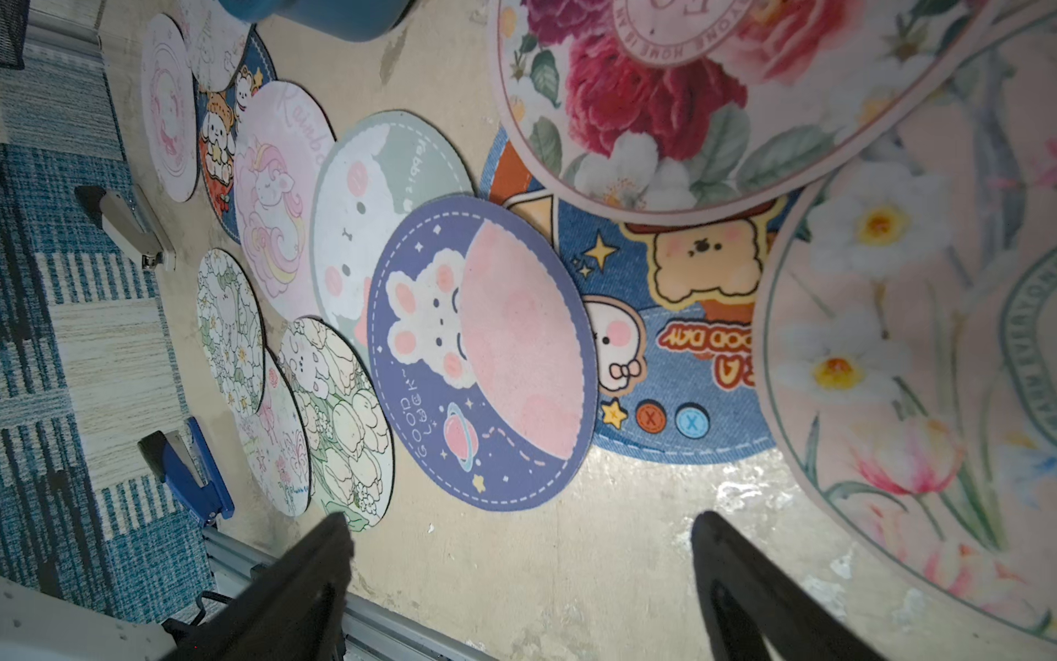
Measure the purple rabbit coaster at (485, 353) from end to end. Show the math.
Physical span ≈ 17.7 cm
Edge pixels: (456, 197), (508, 510)
Apparent span = √((508 − 456)² + (510 − 197)²) = 317 px
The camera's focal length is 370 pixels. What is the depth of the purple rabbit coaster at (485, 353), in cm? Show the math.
Depth = focal length × physical span / apparent span = 370 × 17.7 / 317 = 20.7 cm
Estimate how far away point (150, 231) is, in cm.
50.3
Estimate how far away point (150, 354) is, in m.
0.601
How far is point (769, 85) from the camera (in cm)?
12.9
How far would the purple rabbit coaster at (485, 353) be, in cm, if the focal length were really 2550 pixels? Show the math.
Depth = focal length × physical span / apparent span = 2550 × 17.7 / 317 = 142.4 cm
